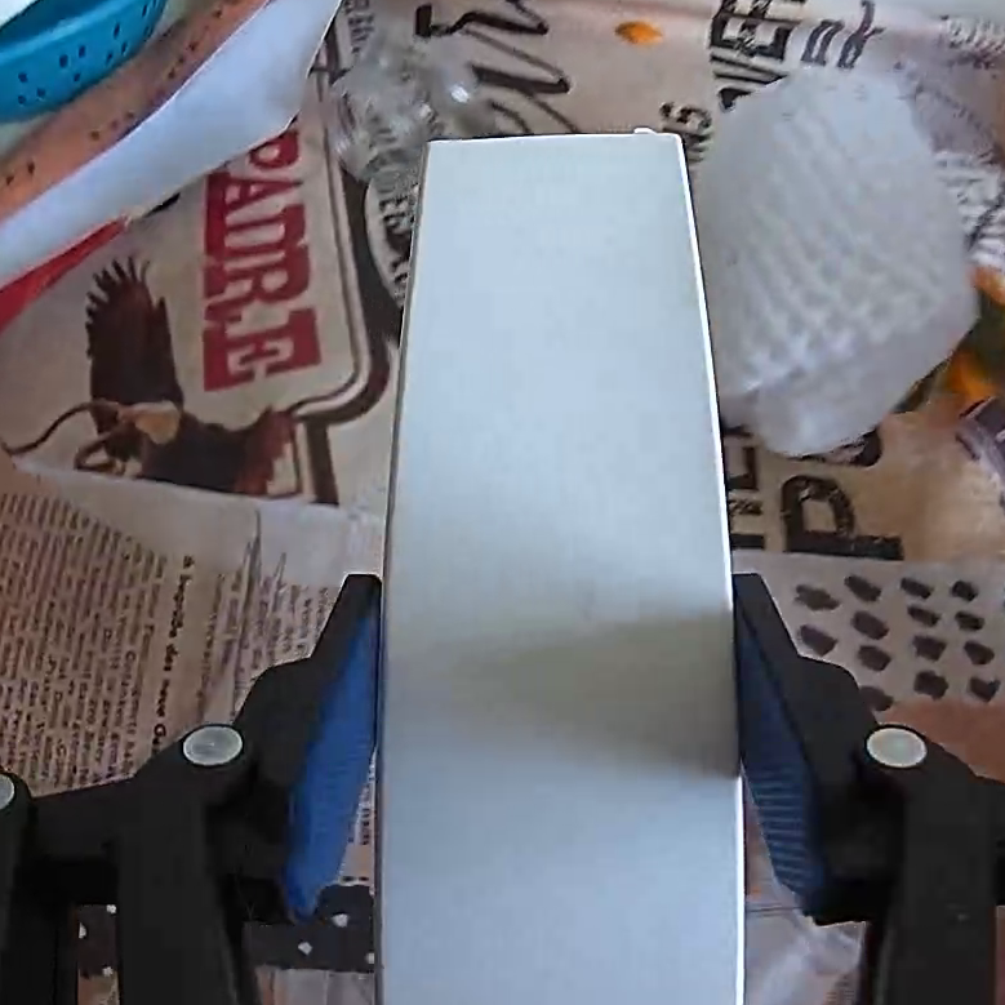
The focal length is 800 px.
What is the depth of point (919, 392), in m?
0.255
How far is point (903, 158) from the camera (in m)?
0.201
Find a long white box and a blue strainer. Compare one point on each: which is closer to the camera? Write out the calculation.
Long white box: at (557, 779), depth ≈ 9.7 cm
Blue strainer: at (99, 16), depth ≈ 24.3 cm
Depths: 9.7 < 24.3
Answer: long white box
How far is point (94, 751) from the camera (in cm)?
15.7
